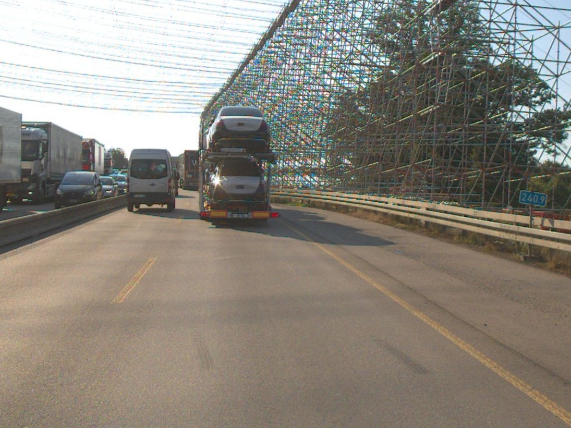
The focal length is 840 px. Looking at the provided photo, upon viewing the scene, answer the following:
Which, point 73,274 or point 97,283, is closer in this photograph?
point 97,283

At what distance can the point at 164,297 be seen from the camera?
1105 cm

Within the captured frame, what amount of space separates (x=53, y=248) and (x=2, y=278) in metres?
5.47

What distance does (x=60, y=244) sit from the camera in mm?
19354

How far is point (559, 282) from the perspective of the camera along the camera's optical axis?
45.2 feet

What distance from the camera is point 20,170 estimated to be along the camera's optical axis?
36049 mm

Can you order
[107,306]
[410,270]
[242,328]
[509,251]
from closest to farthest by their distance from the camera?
[242,328], [107,306], [410,270], [509,251]

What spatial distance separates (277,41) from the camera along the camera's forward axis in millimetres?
78539

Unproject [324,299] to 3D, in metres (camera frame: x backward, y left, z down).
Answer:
(-11.23, -0.51, 1.08)

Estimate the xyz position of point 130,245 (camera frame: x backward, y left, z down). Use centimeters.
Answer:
(-1906, 351, 68)

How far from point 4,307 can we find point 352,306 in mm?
4261

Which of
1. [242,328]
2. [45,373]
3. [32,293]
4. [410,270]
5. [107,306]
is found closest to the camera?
[45,373]

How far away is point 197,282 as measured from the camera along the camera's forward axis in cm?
1284

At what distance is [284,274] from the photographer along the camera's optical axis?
14.2m

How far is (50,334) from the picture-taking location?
27.2 ft

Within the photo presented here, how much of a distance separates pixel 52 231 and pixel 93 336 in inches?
628

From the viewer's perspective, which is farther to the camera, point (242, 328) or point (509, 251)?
point (509, 251)

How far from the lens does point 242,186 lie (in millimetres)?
26443

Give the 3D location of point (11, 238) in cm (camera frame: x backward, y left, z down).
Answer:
(-1874, 614, 52)

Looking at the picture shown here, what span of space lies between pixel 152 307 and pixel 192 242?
10.3 metres

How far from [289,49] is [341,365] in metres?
65.3

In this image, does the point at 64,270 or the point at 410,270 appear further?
the point at 410,270

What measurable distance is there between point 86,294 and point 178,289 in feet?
4.59
